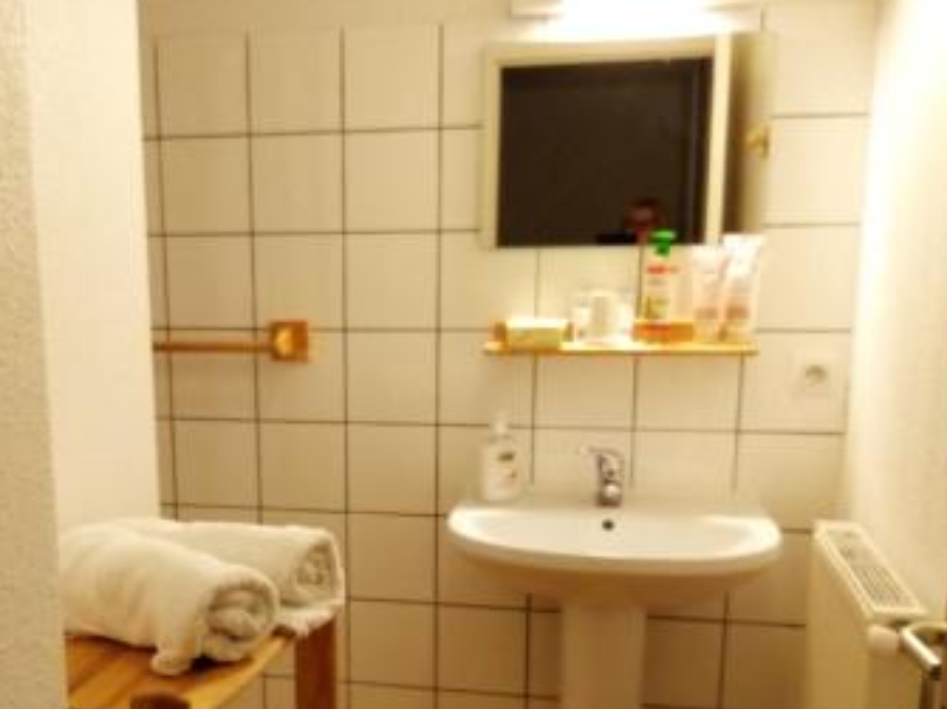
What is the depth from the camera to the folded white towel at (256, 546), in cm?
117.8
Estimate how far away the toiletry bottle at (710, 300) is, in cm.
197.5
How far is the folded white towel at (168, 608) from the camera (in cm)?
105.4
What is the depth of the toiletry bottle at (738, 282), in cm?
195.4
